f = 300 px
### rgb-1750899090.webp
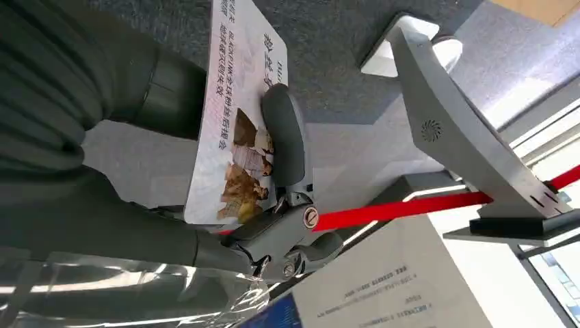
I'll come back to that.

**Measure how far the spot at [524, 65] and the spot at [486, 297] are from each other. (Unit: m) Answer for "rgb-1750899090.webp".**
1.93 m

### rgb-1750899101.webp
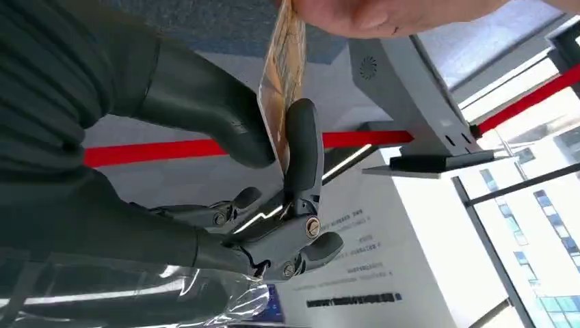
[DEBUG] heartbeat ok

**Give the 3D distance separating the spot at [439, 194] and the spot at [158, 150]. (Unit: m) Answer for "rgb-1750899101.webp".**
3.20 m

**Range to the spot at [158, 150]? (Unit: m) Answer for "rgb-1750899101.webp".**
0.69 m

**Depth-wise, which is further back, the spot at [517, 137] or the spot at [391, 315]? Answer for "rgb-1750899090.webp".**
the spot at [391, 315]

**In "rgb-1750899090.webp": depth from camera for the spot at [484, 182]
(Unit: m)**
1.04 m

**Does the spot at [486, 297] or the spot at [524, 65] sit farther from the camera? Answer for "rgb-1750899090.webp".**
the spot at [486, 297]

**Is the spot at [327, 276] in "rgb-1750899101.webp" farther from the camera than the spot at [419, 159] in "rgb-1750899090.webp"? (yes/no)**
yes

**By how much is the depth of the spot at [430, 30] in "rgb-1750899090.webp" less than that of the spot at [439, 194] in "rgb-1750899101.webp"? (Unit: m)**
1.83 m

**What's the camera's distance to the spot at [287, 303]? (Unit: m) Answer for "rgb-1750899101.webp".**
4.73 m

